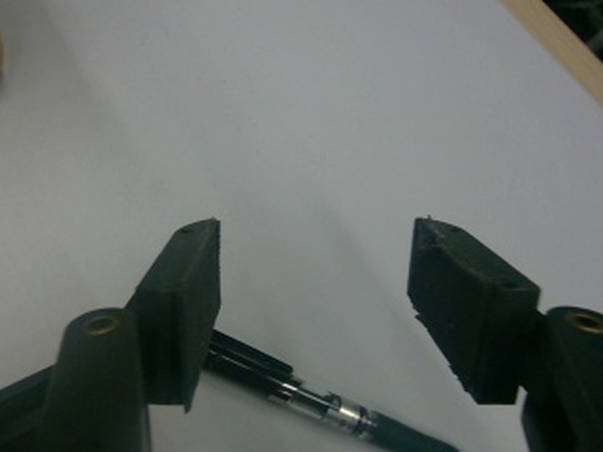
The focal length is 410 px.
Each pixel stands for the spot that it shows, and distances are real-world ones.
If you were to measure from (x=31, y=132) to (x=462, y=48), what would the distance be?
10.72 inches

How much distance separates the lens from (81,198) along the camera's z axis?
6.68 inches

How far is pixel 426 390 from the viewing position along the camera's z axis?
0.183 metres

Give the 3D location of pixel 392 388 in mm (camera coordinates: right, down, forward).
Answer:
(39, 70, 179)

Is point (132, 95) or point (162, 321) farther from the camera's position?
point (132, 95)

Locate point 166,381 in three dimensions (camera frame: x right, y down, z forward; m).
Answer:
(-0.024, 0.027, 0.070)

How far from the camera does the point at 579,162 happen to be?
27.6 centimetres

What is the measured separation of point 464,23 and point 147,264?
0.280m

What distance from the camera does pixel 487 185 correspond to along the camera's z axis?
244 mm

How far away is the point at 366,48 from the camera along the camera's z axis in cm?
26.2

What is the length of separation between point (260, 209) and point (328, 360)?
0.074m

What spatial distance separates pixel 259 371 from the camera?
0.157m

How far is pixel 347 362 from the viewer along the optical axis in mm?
177

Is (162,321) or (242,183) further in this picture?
(242,183)

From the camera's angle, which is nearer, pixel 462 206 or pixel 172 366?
pixel 172 366

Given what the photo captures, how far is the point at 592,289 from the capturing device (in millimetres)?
236

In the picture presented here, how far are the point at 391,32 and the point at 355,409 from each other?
0.233 m
